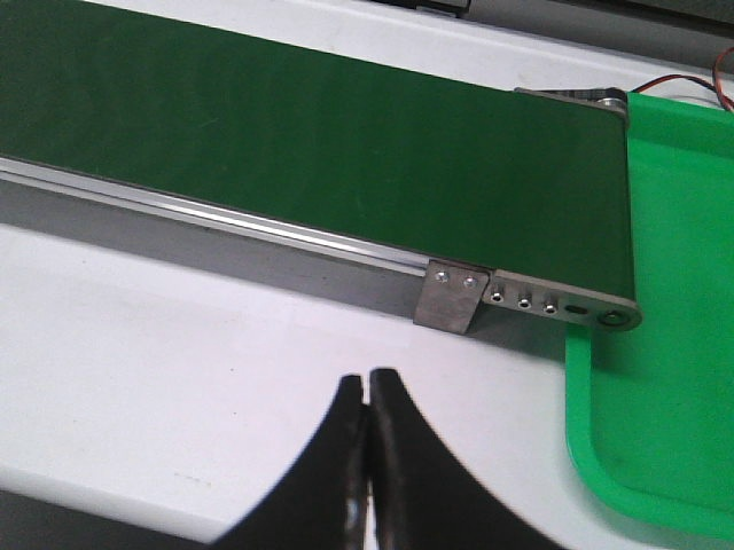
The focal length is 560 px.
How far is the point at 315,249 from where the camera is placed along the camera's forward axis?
31.3 cm

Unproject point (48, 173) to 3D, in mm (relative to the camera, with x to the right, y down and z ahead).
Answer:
(-176, -49, 320)

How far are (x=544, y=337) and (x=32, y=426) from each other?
301mm

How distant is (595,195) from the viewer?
33.6 centimetres

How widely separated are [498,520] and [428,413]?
271mm

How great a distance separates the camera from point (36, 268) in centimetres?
36.0

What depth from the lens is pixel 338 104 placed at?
364 millimetres

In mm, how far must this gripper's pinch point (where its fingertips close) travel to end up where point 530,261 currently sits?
210

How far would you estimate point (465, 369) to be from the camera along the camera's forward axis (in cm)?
34.5

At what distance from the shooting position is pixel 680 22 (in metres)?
0.518

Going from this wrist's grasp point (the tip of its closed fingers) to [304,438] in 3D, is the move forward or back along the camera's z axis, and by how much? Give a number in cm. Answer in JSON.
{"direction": "forward", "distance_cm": 19.8}

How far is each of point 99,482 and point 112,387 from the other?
0.169 ft

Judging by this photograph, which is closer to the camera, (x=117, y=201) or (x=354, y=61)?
(x=117, y=201)

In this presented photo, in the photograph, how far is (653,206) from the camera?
43.0cm

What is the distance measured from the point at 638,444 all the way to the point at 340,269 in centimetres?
19.8

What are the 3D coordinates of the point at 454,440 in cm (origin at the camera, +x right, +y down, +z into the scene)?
(5.2, 10.1, 32.0)

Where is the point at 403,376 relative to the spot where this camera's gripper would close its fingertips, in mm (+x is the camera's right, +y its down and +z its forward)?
(21, 37, 223)

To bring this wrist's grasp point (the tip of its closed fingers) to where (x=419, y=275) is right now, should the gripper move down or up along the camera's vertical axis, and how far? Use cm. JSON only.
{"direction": "up", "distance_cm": 2.4}

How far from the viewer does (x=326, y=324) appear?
354mm

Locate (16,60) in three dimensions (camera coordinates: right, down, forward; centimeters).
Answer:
(-22.1, -12.8, 36.2)

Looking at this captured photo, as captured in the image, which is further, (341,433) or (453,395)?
(453,395)

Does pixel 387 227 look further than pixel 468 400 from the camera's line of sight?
No

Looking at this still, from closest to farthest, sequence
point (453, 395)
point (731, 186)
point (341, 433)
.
1. point (341, 433)
2. point (453, 395)
3. point (731, 186)

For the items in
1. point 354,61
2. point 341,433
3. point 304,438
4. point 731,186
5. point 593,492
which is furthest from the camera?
point 731,186

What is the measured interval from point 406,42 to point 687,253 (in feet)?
0.986

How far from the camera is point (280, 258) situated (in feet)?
1.145

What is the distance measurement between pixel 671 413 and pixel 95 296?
35.4 cm
